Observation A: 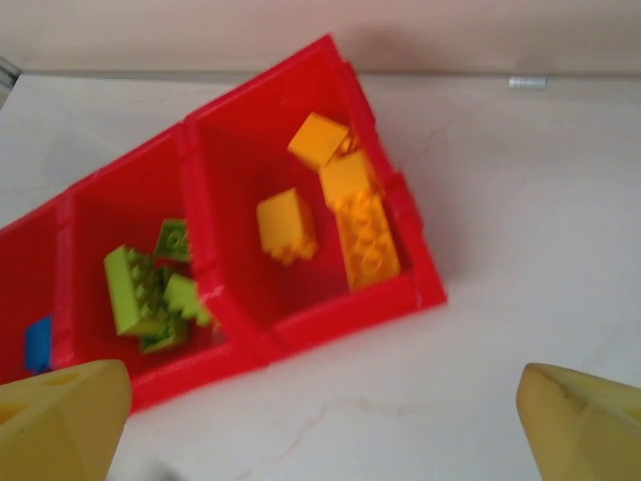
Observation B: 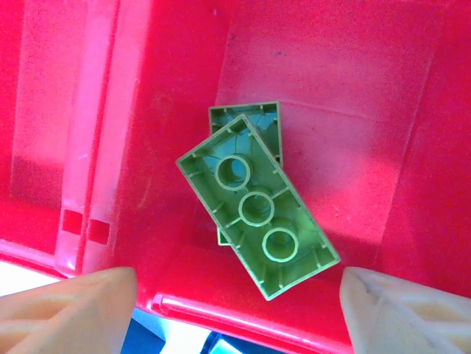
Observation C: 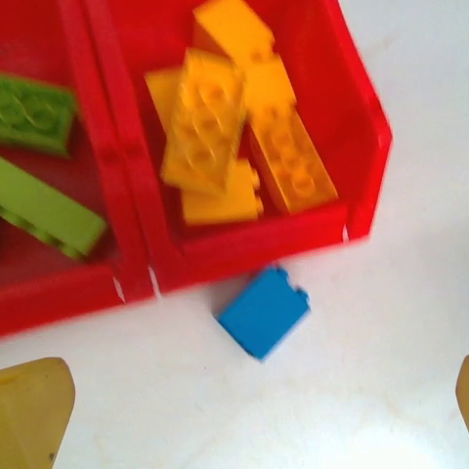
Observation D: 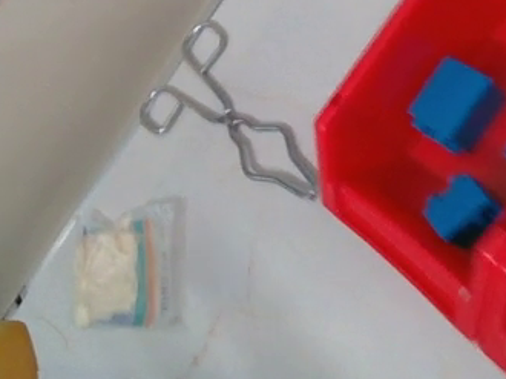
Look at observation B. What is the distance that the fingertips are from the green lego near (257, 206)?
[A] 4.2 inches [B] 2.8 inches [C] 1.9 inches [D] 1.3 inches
D
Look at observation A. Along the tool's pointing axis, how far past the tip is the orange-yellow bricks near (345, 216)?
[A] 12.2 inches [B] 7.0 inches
B
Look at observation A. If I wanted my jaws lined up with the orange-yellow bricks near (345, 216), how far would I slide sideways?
0.6 inches to the right
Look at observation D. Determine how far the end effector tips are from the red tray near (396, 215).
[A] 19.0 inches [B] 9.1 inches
B
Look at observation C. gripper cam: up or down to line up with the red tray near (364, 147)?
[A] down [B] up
B
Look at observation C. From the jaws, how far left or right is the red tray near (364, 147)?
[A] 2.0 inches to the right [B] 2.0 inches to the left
A
